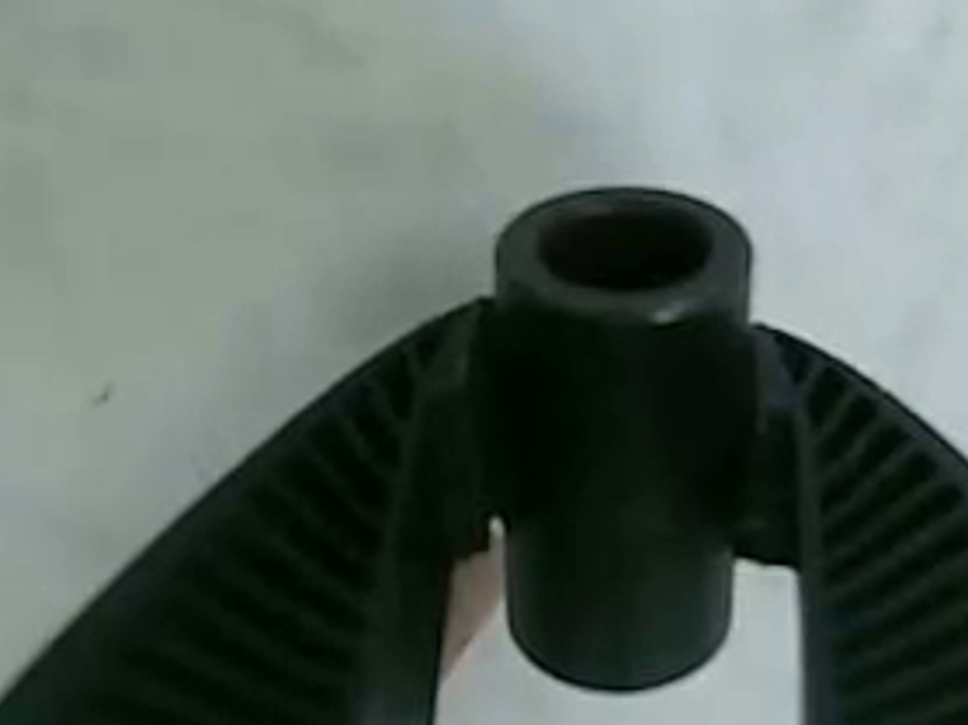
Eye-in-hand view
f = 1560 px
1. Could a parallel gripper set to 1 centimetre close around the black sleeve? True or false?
false
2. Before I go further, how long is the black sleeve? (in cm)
4.1 centimetres
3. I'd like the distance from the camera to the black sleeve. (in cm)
11.7 centimetres
